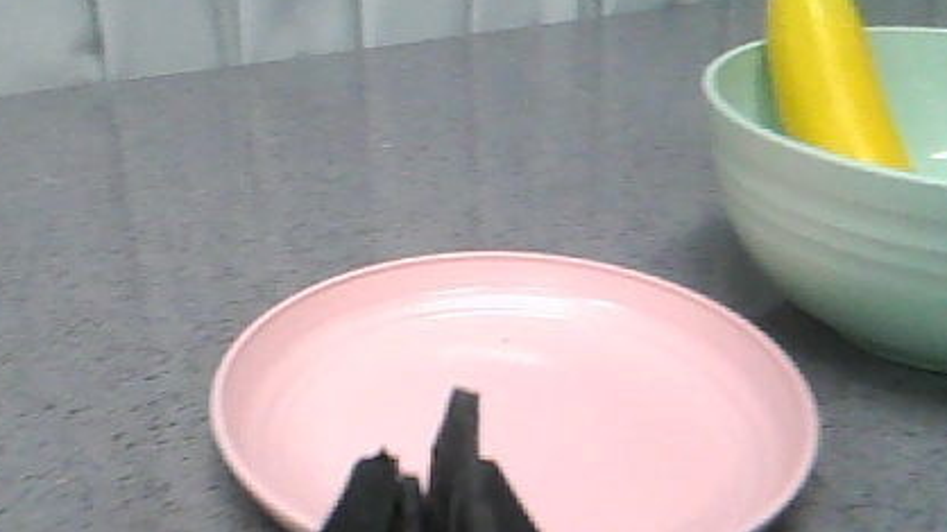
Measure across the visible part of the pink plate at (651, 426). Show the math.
Real size ≈ 19.0 cm
Opposite edges: (226, 353), (808, 471)
Size in the image = √((808 − 226)² + (471 − 353)²) = 594 px
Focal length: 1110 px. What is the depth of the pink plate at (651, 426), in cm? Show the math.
Depth = focal length × real size ÷ size in the image = 1110 × 19.0 ÷ 594 = 35.5 cm
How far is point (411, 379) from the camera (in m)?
0.407
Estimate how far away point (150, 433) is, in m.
0.385
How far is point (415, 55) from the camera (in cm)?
81.5
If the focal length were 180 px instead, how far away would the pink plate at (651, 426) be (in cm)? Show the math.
Depth = focal length × real size ÷ size in the image = 180 × 19.0 ÷ 594 = 5.8 cm
